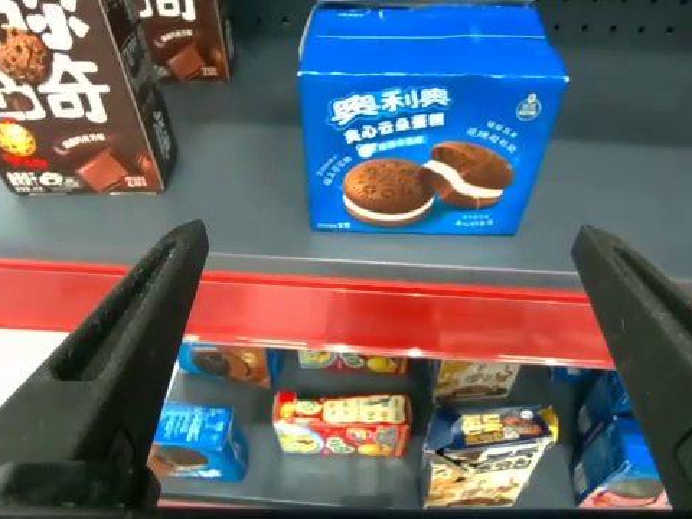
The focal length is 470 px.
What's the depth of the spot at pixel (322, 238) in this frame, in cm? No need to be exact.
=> 25 cm
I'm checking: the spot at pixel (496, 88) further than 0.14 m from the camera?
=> yep
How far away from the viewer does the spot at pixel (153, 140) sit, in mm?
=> 263 mm
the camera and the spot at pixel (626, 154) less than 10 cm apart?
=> nope
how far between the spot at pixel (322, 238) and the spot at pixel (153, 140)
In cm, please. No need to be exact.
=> 11 cm
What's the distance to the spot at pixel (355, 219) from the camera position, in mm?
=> 249 mm
